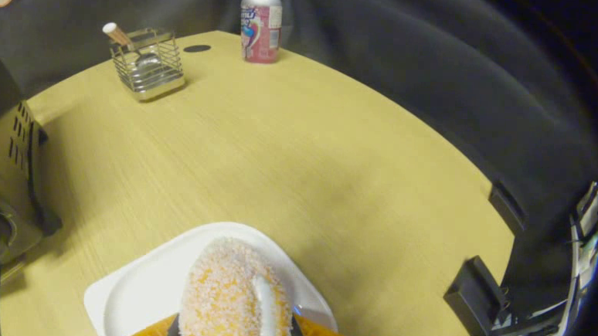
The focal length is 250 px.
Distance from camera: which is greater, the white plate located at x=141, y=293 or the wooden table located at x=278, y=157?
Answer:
the wooden table
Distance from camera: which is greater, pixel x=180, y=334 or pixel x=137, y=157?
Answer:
pixel x=137, y=157
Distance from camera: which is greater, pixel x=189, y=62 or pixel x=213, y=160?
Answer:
pixel x=189, y=62
